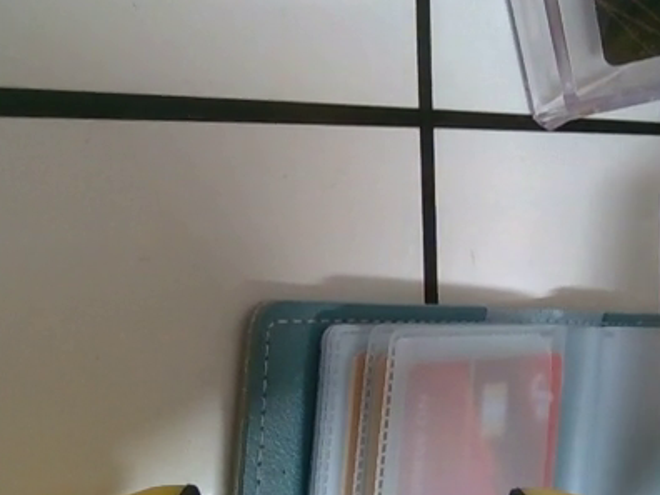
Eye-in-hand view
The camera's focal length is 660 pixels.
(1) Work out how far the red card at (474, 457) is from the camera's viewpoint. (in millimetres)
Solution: 131
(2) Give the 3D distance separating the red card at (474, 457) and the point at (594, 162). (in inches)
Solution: 3.4
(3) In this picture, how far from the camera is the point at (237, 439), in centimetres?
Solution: 11.2
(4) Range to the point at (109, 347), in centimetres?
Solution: 9.9
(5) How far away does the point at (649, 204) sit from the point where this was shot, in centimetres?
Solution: 19.0
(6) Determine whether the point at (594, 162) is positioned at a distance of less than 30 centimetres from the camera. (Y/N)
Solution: Y
